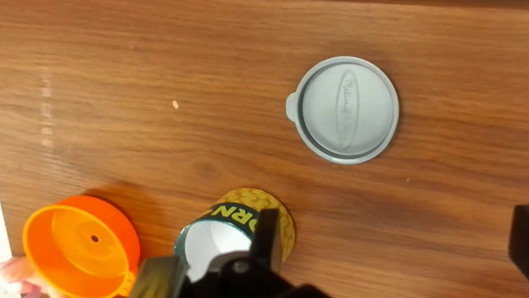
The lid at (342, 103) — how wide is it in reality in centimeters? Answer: 6.5
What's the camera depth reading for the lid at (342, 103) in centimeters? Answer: 26.1
